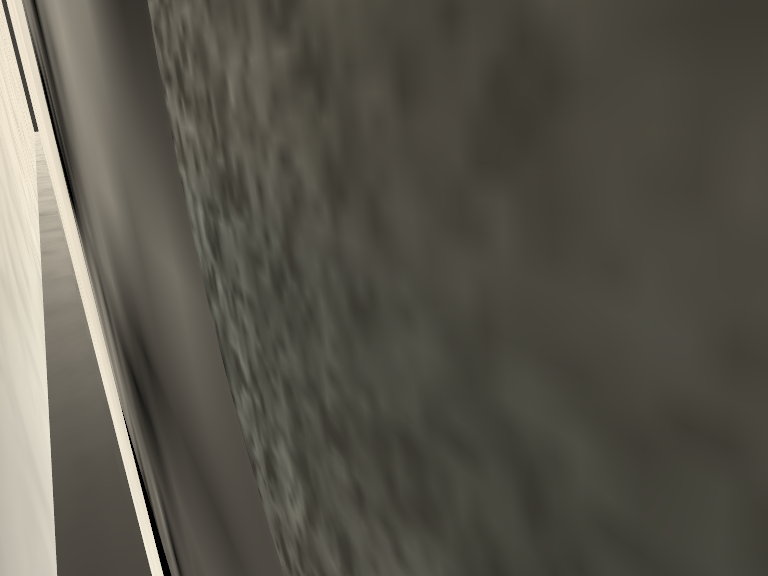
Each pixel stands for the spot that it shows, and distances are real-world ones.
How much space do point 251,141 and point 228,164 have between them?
75 millimetres

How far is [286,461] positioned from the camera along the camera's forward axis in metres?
0.548

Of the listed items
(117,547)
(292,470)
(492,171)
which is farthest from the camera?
(292,470)

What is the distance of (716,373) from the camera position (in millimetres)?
147

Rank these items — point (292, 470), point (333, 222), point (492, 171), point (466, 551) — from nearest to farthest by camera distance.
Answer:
point (492, 171)
point (466, 551)
point (333, 222)
point (292, 470)

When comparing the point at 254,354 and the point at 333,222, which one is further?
the point at 254,354

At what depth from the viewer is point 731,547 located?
0.154 metres

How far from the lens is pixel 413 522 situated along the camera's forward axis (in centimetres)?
32.7

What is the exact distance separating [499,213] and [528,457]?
0.276ft

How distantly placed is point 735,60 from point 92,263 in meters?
0.128

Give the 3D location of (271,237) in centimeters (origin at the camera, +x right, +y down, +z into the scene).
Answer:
(-7.6, -3.4, 44.0)

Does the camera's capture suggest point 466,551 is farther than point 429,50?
Yes

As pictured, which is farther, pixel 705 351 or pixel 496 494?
pixel 496 494

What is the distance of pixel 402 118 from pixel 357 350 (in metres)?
0.139

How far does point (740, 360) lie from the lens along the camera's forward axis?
14.1cm

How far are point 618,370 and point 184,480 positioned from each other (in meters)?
0.153

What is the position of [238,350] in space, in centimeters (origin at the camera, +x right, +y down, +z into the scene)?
(-14.0, 6.0, 62.4)

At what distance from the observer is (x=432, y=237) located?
9.72 inches

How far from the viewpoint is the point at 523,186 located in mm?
193

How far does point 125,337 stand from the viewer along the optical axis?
6.9 cm

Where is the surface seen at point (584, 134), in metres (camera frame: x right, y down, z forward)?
(0.051, -0.039, 0.167)

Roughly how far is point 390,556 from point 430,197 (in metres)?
0.226

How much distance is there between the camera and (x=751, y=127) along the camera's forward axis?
0.127 m
